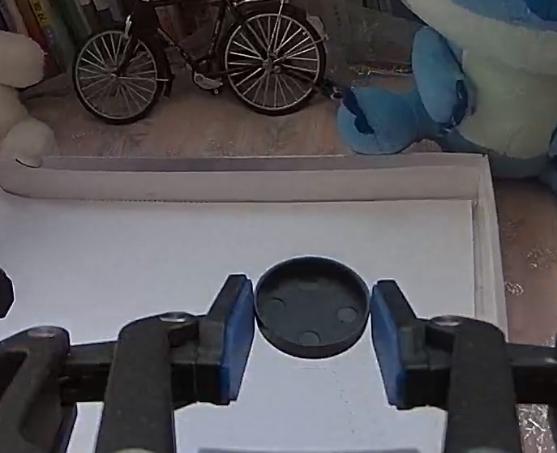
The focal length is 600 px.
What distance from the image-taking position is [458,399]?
0.243 feet

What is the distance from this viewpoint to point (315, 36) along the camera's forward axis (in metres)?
0.355

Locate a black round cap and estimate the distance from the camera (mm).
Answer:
[310, 306], 162 mm

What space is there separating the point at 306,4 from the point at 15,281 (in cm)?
24.2

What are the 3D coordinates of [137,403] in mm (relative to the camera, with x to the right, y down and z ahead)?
(-18, 23, 73)

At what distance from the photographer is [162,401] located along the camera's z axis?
74 millimetres

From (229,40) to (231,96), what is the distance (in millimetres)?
40

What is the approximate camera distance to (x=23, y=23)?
15.57 inches

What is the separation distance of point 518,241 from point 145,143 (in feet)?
0.782

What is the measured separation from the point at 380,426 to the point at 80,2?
34.6cm

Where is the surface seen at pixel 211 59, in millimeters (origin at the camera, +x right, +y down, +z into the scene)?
(-44, -107, 380)

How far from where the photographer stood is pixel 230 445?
24.9cm

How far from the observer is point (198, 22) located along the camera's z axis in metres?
0.384

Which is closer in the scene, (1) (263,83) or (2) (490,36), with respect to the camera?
(2) (490,36)

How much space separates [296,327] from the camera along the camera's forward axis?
0.158 metres

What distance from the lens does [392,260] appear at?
0.945ft

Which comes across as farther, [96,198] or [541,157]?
[96,198]

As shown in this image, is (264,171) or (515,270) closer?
(515,270)
